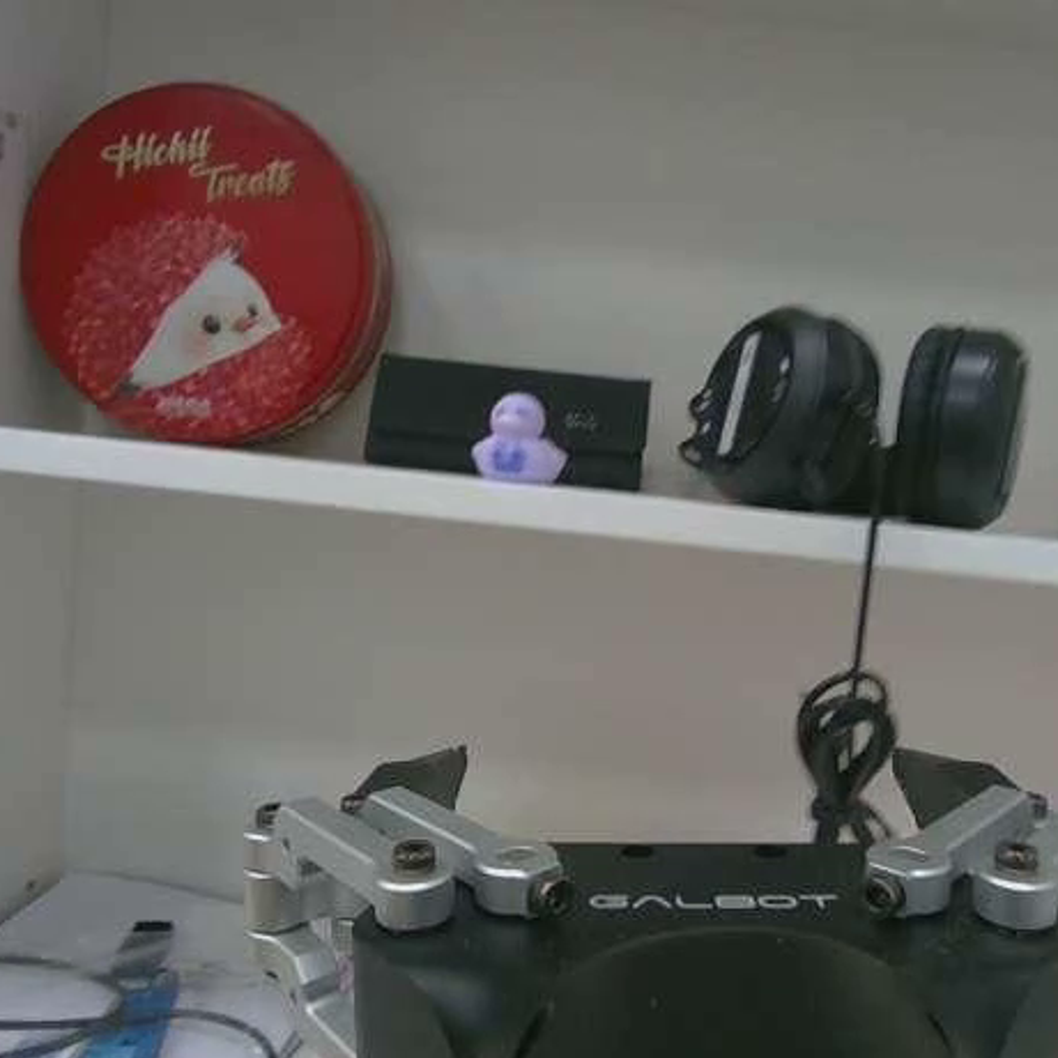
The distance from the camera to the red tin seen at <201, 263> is 54.1 cm.
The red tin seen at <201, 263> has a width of 22.2 cm.
